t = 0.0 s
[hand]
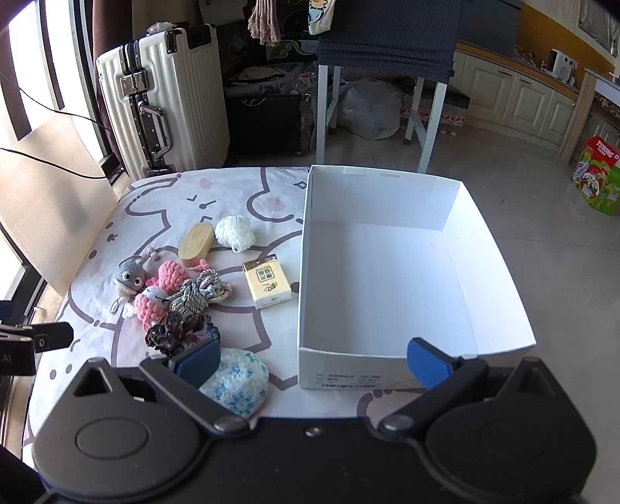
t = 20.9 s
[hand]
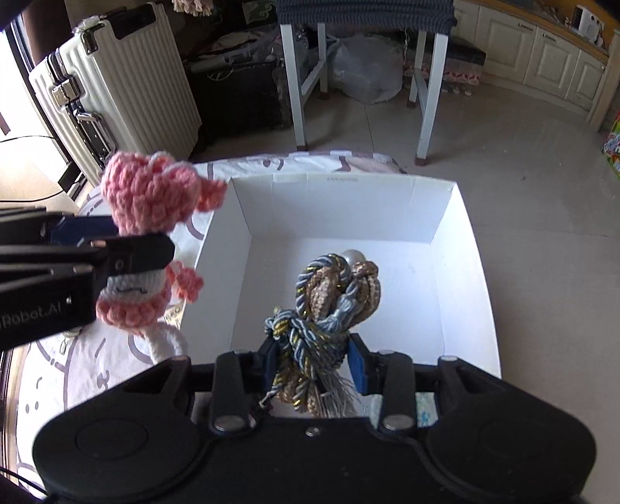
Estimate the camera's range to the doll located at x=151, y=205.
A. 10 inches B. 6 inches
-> B
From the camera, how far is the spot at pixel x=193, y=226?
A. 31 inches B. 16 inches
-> B
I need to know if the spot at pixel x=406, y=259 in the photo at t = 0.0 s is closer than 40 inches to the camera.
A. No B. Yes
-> B
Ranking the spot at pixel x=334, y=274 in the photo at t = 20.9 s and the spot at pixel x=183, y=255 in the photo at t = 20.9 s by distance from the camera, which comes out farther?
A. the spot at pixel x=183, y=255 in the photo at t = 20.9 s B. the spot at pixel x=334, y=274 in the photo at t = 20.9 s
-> A
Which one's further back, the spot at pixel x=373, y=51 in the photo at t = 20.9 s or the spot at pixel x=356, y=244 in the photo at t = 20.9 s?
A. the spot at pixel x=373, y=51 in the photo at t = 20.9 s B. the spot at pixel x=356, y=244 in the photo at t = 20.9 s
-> A
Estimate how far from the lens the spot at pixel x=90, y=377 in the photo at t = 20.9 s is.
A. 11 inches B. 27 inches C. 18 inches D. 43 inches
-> A
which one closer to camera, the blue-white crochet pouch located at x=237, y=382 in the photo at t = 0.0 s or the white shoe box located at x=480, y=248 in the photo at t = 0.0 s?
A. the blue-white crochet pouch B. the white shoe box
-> A
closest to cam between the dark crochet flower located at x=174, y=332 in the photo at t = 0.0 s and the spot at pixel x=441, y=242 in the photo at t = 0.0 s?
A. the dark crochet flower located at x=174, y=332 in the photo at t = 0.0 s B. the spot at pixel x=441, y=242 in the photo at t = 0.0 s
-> A
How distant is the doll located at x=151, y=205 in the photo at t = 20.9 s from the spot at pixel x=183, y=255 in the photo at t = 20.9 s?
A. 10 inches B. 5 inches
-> A
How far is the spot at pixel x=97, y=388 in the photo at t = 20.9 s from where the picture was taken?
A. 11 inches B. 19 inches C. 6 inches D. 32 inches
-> A
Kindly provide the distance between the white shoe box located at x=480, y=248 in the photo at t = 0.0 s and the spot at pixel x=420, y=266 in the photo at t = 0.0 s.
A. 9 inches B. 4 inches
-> B
